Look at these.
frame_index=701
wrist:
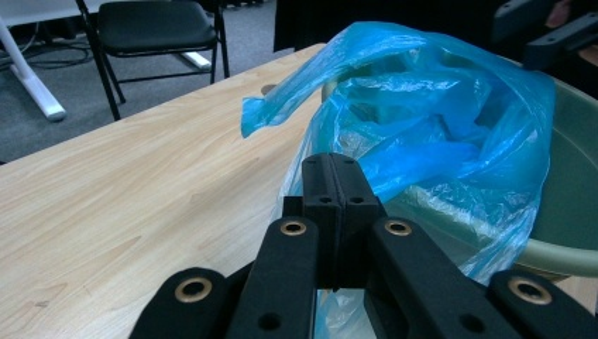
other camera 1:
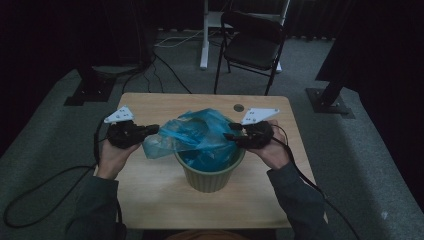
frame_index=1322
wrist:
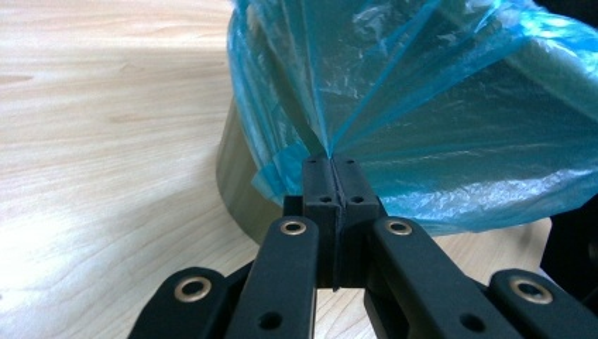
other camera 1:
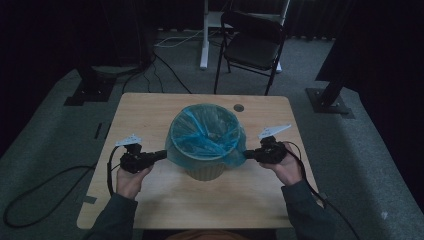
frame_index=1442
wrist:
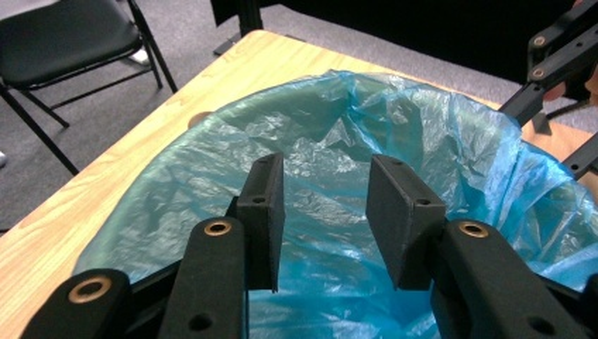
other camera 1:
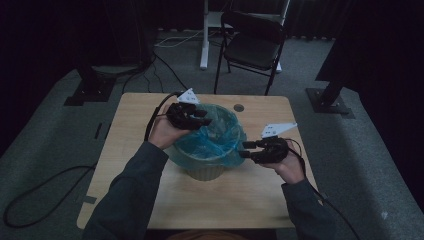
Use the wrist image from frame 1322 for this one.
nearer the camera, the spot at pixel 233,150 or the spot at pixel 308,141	The spot at pixel 308,141
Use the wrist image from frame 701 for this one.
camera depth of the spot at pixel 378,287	7.5cm
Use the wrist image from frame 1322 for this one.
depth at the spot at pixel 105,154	22.1cm
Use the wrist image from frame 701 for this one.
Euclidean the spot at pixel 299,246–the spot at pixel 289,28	167.6cm
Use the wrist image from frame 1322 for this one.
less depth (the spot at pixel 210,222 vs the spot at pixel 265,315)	The spot at pixel 265,315
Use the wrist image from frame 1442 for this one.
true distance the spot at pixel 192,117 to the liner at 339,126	32.8cm
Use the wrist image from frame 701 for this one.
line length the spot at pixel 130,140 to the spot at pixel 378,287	43.3cm
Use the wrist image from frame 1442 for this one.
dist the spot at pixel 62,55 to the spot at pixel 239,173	98.4cm
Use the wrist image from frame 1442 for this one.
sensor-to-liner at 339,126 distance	18.0cm
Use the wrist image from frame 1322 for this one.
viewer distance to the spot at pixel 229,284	6.1cm
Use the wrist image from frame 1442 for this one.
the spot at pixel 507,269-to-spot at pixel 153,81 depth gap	140.2cm
